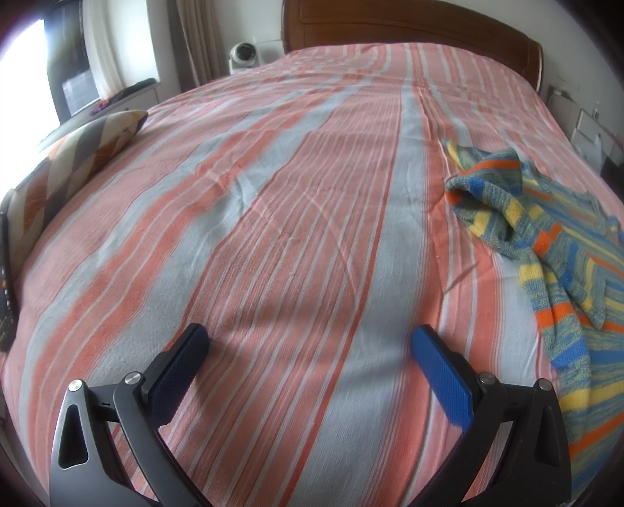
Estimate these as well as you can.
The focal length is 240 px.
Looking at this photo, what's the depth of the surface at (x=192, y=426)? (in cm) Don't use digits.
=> eight centimetres
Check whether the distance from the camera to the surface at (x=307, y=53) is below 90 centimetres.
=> no
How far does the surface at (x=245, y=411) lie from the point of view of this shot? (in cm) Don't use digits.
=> nine centimetres
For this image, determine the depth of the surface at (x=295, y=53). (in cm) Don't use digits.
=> one hundred sixteen centimetres
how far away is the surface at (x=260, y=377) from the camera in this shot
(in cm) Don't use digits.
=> ten centimetres
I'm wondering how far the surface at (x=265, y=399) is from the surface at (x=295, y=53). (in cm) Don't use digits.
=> one hundred seventy-six centimetres
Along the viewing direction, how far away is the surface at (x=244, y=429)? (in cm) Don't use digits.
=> eight centimetres
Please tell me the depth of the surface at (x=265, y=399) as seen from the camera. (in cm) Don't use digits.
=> nine centimetres
